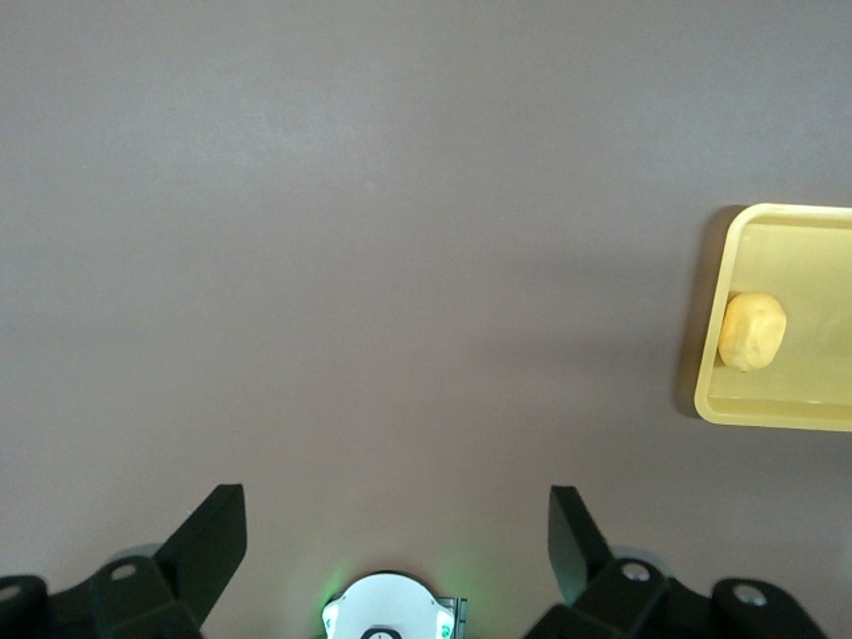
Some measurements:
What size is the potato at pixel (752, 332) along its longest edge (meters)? 0.088
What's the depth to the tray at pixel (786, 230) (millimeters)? 563
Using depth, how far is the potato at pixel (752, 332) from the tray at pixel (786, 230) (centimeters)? 12.2
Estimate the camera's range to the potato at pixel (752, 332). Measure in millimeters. 547
